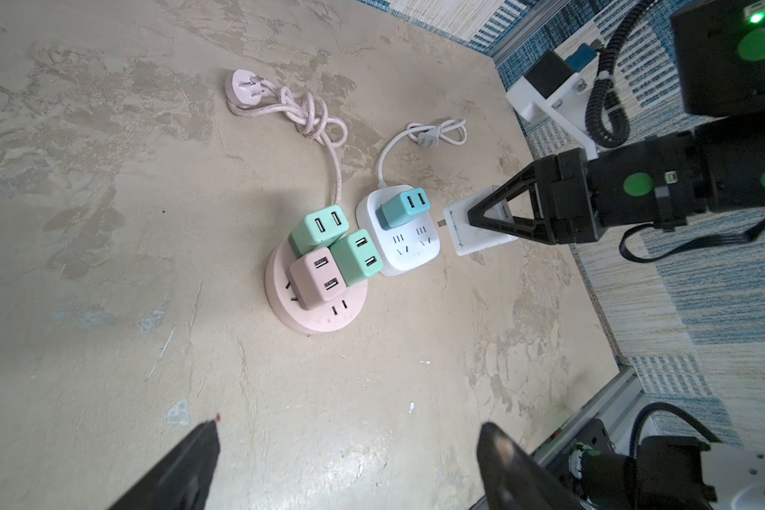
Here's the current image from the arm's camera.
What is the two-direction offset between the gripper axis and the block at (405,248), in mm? 71 millimetres to the right; 85 millimetres down.
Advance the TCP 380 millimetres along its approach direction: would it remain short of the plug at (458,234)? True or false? False.
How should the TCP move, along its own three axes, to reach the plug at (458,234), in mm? 120 millimetres to the right; 55 millimetres down; 221 millimetres forward.
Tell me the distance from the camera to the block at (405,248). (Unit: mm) 354 millimetres.
